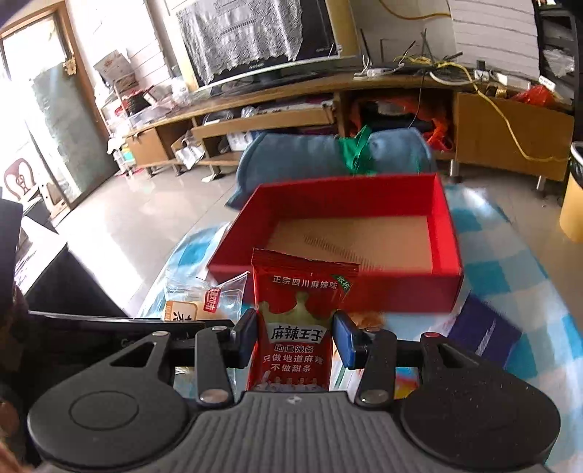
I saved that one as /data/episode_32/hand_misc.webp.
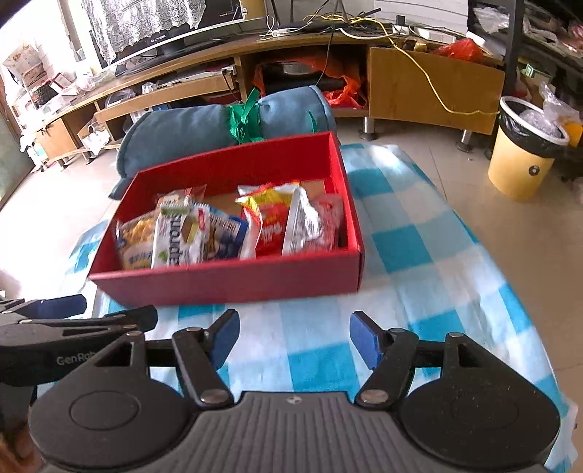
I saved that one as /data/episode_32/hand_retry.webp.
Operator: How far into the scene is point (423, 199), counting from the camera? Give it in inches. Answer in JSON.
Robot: {"value_in": 12.3}
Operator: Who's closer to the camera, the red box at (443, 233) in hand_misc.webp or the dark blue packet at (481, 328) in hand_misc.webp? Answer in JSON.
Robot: {"value": "dark blue packet"}
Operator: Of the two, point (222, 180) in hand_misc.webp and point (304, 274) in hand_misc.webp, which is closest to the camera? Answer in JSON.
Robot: {"value": "point (304, 274) in hand_misc.webp"}
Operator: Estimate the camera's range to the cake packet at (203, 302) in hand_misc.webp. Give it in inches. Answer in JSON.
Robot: {"value_in": 7.4}
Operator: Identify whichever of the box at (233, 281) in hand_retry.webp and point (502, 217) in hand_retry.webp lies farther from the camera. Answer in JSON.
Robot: {"value": "point (502, 217) in hand_retry.webp"}
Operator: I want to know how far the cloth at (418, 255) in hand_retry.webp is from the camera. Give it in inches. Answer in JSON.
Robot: {"value_in": 10.6}
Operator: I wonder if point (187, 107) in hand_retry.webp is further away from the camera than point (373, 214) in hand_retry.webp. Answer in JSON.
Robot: {"value": true}
